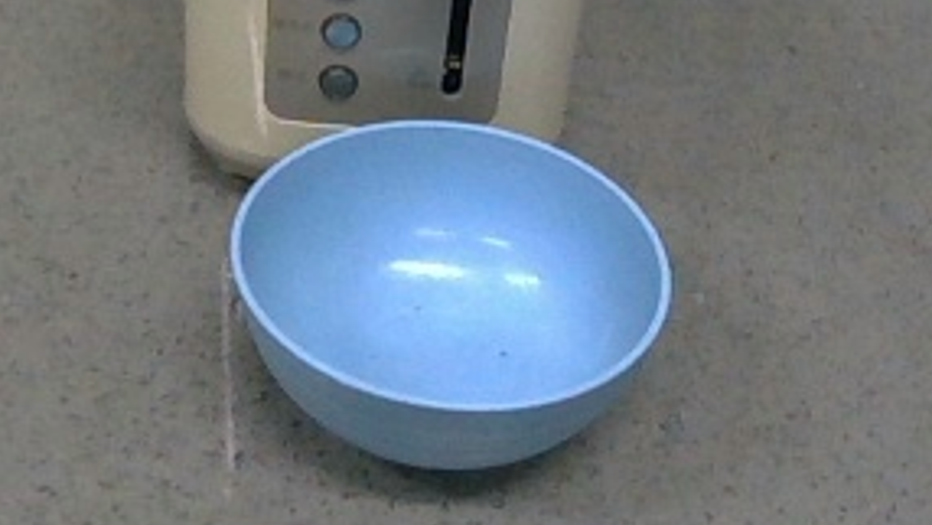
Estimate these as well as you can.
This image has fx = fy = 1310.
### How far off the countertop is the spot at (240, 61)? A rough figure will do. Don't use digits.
seven centimetres

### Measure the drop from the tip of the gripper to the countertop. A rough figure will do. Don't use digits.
twenty-four centimetres

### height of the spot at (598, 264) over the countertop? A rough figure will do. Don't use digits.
four centimetres

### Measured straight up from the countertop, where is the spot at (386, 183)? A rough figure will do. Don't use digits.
four centimetres

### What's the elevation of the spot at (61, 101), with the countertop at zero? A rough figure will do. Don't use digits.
zero centimetres

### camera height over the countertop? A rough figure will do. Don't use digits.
thirty-one centimetres

